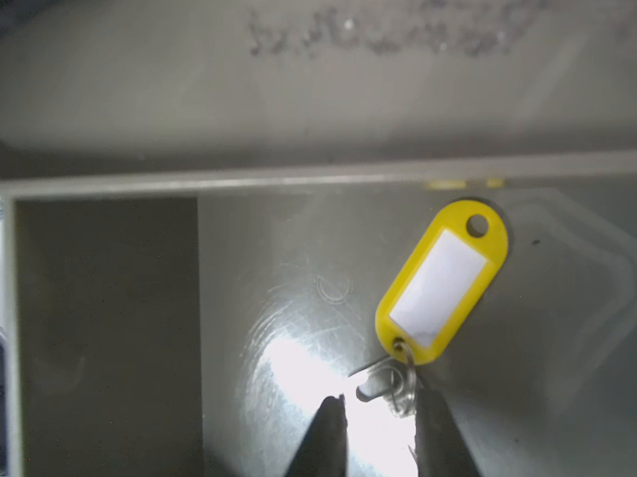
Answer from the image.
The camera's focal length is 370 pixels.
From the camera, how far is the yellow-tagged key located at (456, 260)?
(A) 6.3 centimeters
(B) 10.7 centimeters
B

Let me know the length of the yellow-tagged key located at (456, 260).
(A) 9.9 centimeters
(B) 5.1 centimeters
B

